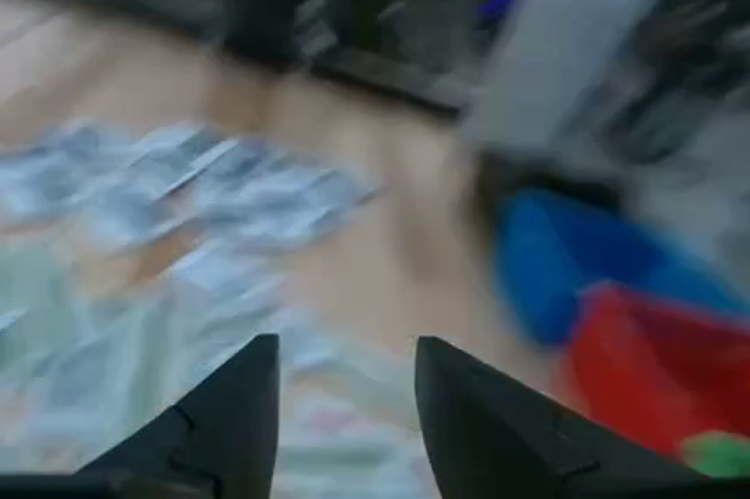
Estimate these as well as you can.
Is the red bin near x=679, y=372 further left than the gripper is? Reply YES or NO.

NO

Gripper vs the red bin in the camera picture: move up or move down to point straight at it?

Shift down, then it points at the red bin.

